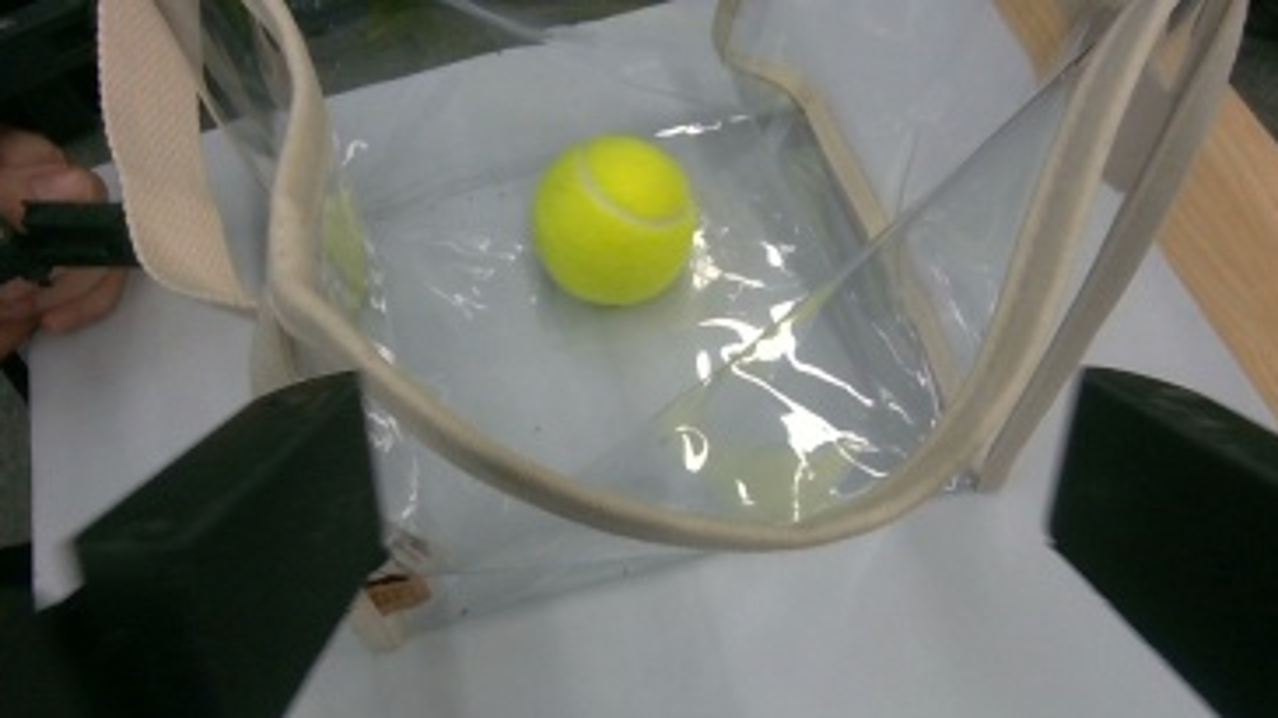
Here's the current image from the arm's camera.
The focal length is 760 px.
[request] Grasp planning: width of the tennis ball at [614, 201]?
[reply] 64 mm
